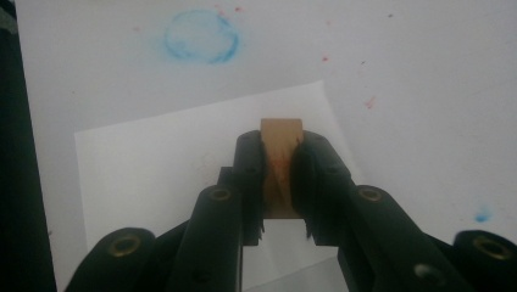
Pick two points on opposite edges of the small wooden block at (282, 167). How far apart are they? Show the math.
Actual size ≈ 3.6 cm
Edge pixels: (282, 119), (282, 218)
Apparent size = 218 - 119 = 99 px
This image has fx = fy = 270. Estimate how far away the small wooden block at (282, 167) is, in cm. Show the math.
Depth = focal length × actual size / apparent size = 270 × 3.6 / 99 = 9.8 cm
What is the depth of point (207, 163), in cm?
14.8
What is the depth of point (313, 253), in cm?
13.9
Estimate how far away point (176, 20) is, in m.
0.180
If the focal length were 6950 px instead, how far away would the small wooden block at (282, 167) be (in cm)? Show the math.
Depth = focal length × actual size / apparent size = 6950 × 3.6 / 99 = 252.7 cm
